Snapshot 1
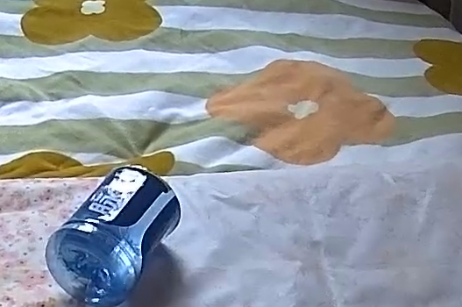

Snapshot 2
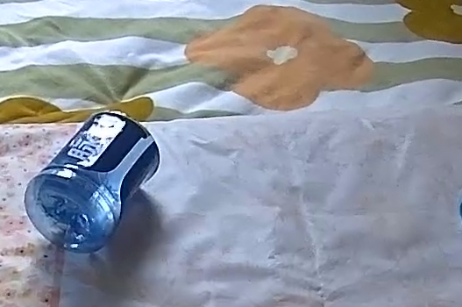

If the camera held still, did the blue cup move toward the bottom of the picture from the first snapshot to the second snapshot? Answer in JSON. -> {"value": "no"}
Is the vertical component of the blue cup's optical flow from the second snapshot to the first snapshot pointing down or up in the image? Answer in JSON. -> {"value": "down"}
